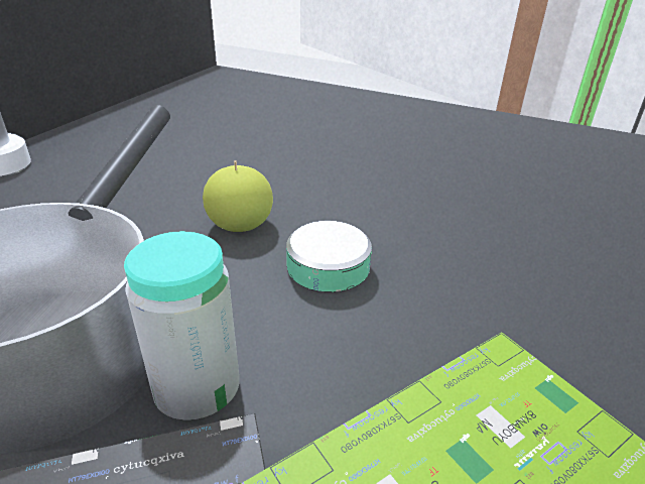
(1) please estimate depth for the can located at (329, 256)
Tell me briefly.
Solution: Depth: 47 cm.
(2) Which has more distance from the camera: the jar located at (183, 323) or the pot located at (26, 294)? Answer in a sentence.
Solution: The pot is further away.
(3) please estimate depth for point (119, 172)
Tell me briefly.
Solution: Roughly 46 cm.
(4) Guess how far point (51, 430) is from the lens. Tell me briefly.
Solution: 34 cm.
